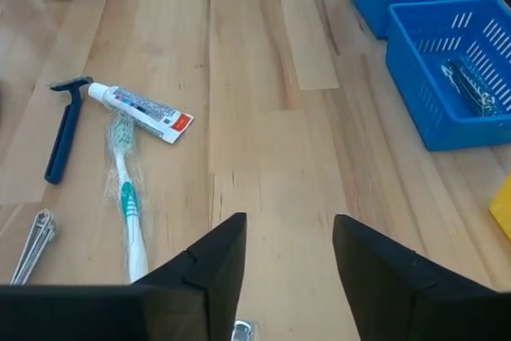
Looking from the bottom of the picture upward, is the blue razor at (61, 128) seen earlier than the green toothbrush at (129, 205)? no
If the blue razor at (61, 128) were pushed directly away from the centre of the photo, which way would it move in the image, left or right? left
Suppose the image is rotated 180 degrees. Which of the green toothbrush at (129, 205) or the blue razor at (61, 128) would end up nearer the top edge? the green toothbrush
